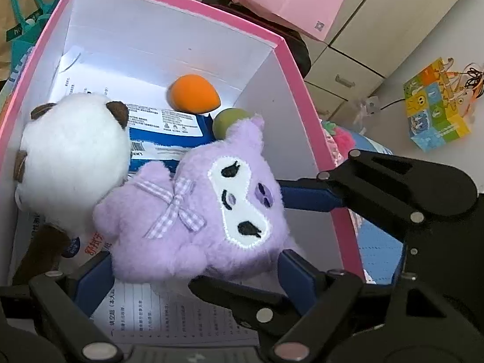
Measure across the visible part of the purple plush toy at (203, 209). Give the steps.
True size ≈ 9.9 cm
Opposite edges: (103, 236), (280, 189)
Size in the image = √((280 - 103)² + (236 - 189)²) = 183 px
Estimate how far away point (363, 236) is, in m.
0.361
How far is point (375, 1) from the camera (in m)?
0.875
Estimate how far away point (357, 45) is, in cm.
104.3
